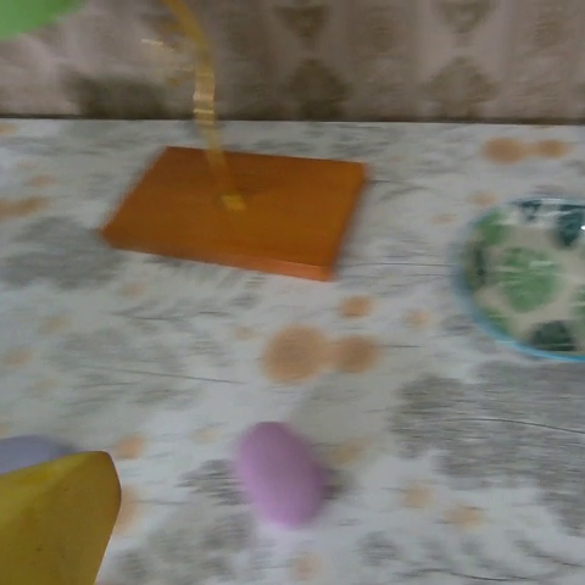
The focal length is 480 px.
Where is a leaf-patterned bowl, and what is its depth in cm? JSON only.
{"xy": [561, 277], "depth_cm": 32.2}
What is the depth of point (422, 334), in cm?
32.7
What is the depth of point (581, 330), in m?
0.301
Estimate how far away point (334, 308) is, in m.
0.349
